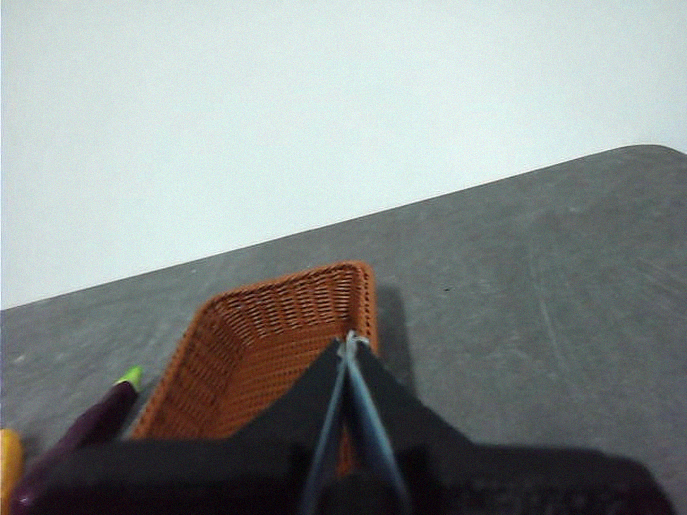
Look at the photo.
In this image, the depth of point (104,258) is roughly 817 mm.
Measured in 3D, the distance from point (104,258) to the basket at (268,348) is 460 mm.
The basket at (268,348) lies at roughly 508 mm from the camera.
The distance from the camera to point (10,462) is 443 mm.
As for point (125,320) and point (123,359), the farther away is point (125,320).
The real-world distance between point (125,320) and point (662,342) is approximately 638 mm.
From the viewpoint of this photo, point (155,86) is 692 mm away.
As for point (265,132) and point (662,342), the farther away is point (265,132).
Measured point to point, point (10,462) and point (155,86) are 500 mm apart.
